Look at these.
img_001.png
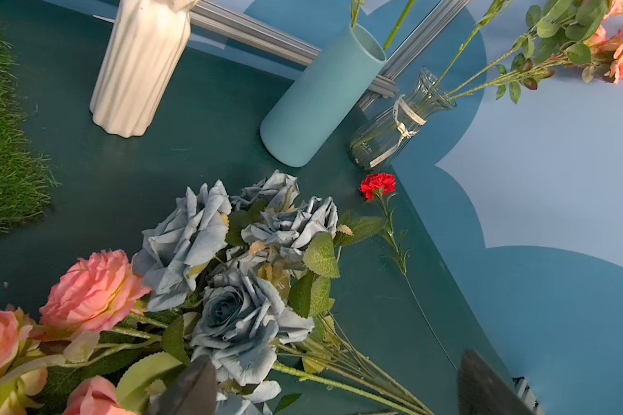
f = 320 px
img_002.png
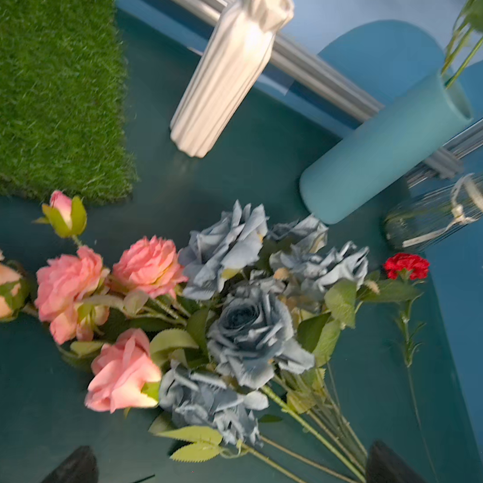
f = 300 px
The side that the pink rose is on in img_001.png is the left.
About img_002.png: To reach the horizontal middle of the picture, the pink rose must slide right.
